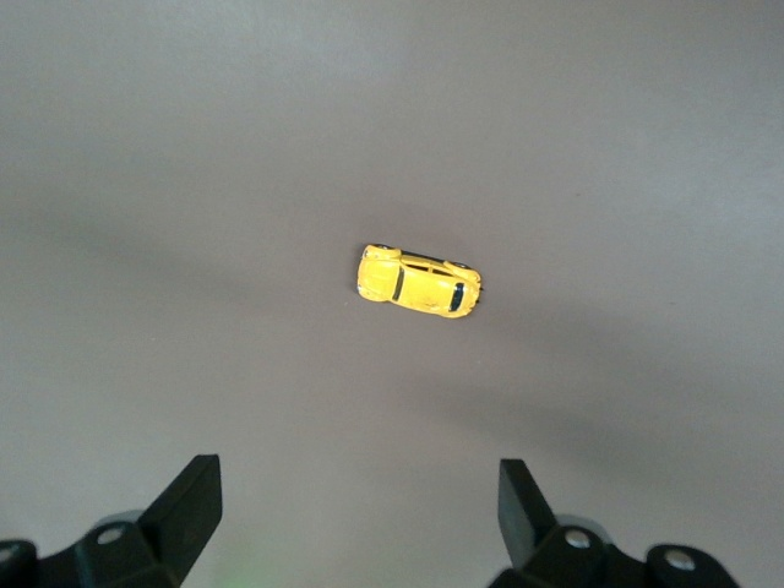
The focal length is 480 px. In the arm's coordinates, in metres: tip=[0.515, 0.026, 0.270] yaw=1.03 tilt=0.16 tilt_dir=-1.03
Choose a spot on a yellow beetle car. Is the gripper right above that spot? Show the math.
Yellow beetle car: pixel (412, 281)
Where the gripper would land: (400, 294)
Offset right in the image: about 0.009 m
Offset up in the image: about 0.011 m
Image right, in the arm's axes = (cos(yaw), sin(yaw)) = (cos(1.03), sin(1.03)) = (0.515, 0.857)
Image up, in the arm's axes = (-sin(yaw), cos(yaw)) = (-0.857, 0.515)
Move = offset right * image right + offset up * image up = 0.009 * (0.515, 0.857) + 0.011 * (-0.857, 0.515) = (-0.005, 0.013) m
Goal = tip + move = (0.515, 0.026) + (-0.005, 0.013) = (0.510, 0.039) m
Length of the move = sqrt((-0.005)^2 + 0.013^2) = 0.014 m
Lined up (within 0.02 m)? 0.014 < 0.02, so yes
